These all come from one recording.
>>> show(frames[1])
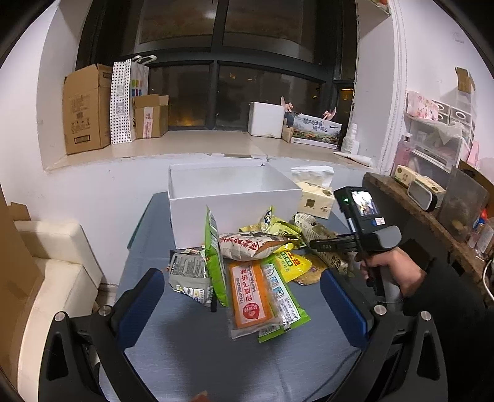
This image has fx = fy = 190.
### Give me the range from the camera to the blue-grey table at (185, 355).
7.9 in

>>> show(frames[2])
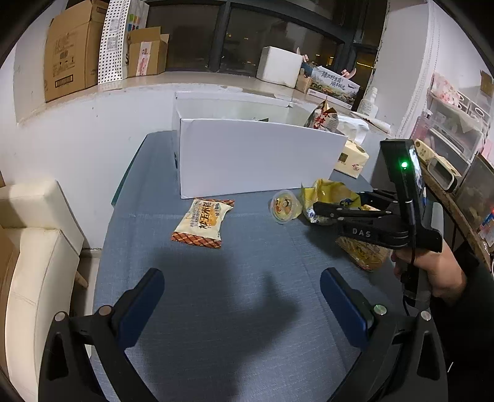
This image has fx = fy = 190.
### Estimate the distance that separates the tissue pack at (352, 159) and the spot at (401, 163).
12.7 in

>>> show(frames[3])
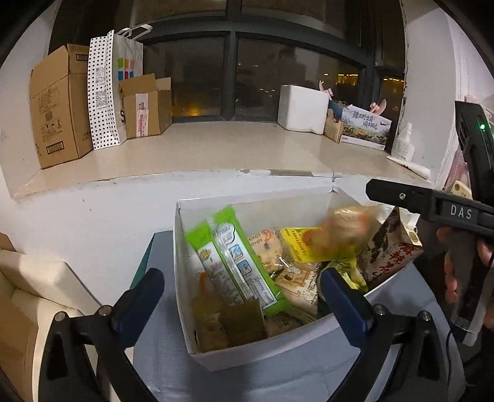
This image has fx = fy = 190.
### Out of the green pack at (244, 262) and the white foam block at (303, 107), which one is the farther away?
The white foam block

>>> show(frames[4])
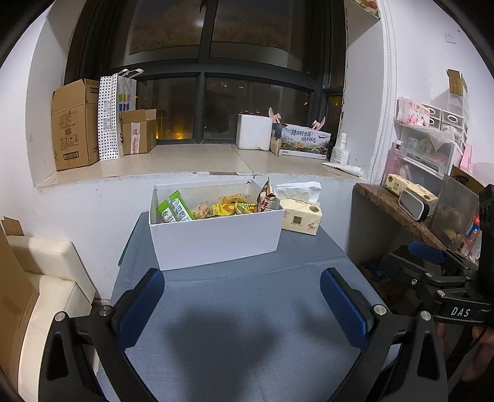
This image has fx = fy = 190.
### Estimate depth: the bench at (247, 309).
12.4 in

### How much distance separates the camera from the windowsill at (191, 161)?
26.3 in

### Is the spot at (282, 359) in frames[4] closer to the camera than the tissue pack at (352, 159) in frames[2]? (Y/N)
Y

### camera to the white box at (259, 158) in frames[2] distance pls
10.1 in

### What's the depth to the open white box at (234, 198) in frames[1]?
14.3 in

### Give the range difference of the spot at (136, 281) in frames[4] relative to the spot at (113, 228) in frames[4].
-9.7 in

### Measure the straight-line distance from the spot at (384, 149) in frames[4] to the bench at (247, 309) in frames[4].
34.0 in

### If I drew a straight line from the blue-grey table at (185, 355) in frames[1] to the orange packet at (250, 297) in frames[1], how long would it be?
5.3 in

